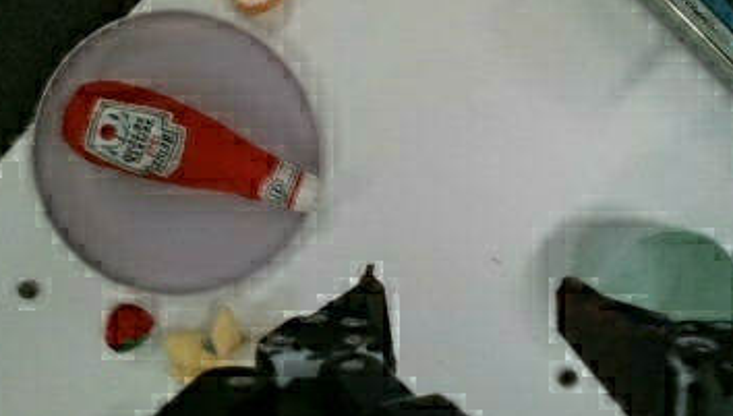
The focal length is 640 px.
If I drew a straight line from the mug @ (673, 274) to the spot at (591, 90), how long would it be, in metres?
roughly 0.175 m

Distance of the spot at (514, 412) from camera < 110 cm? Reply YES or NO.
YES

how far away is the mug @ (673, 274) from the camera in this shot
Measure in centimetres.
roughly 56.4 cm

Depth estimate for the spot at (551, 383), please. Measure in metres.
roughly 0.566 m

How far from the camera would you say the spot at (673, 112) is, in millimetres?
roughly 565 mm

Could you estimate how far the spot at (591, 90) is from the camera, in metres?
roughly 0.561 m

